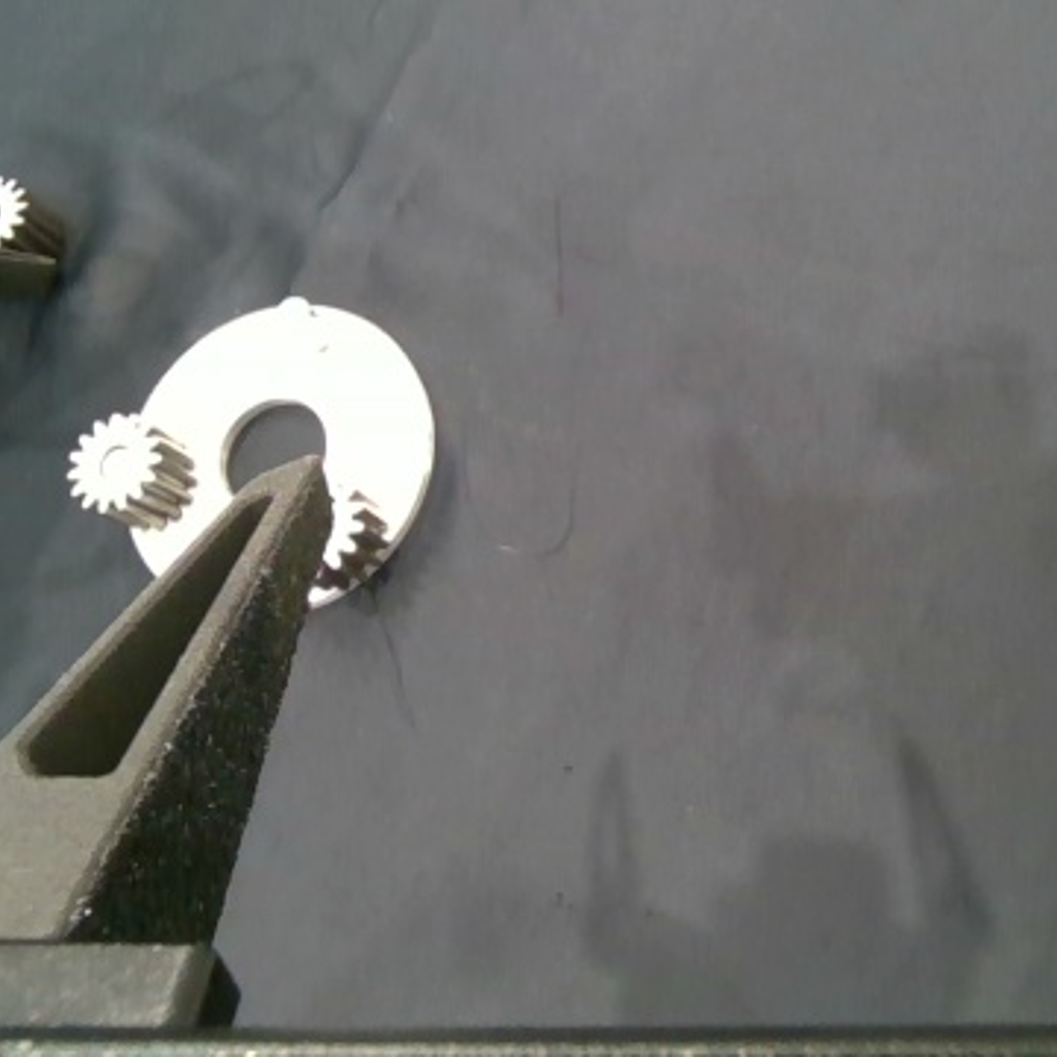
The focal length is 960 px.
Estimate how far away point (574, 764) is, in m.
0.352
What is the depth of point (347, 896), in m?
0.354
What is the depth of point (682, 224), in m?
0.405
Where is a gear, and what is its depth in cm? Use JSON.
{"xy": [130, 474], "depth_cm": 38.3}
